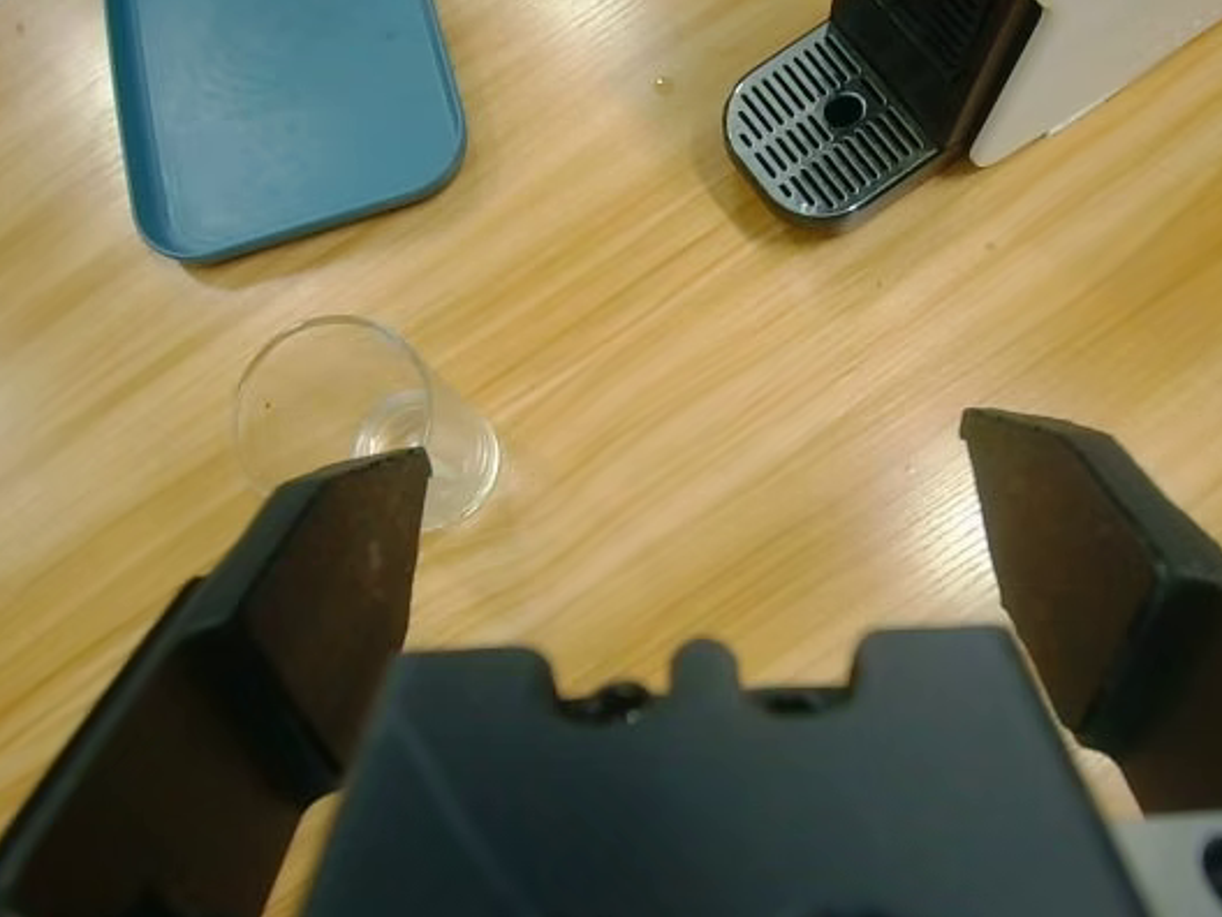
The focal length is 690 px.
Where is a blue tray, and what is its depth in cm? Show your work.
Position in the image: (290, 105)
Endpoints: (113, 88), (441, 39)
Apparent span = √((441 - 113)² + (88 - 39)²) = 332 px
True span ≈ 17.3 cm
Distance = focal length × true span / apparent span = 690 × 17.3 / 332 = 36.0 cm
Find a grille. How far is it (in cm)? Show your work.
Position in the image: (818, 170)
Endpoints: (766, 61), (870, 200)
Apparent span = √((870 - 766)² + (200 - 61)²) = 174 px
True span ≈ 8.3 cm
Distance = focal length × true span / apparent span = 690 × 8.3 / 174 = 32.9 cm
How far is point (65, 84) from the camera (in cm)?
35.7
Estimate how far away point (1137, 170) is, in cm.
33.1
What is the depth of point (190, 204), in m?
0.344
